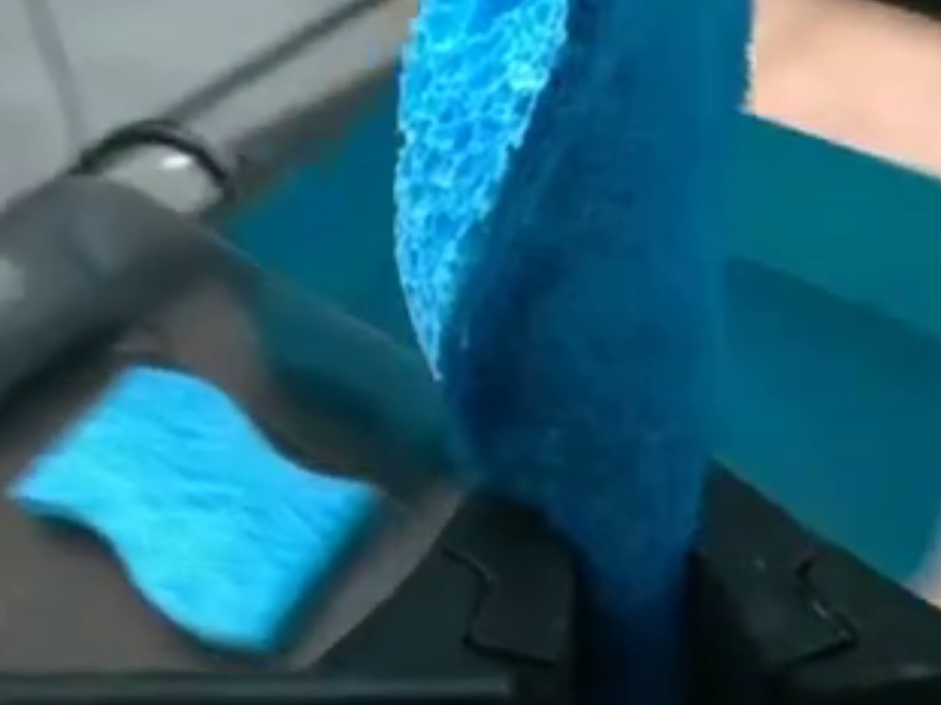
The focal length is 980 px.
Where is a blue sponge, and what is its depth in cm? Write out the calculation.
Location: (231, 527)
Edges: (136, 584), (249, 423)
Size in the image = √((249 − 136)² + (584 − 423)²) = 197 px
Real size ≈ 6.3 cm
Depth = focal length × real size ÷ size in the image = 980 × 6.3 ÷ 197 = 31.3 cm
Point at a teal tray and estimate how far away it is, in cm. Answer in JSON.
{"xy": [885, 258], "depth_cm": 39.9}
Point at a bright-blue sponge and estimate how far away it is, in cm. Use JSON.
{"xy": [573, 59], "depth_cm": 7.7}
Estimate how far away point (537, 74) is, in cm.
7.9
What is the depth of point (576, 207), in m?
0.079
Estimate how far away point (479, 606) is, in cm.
6.5
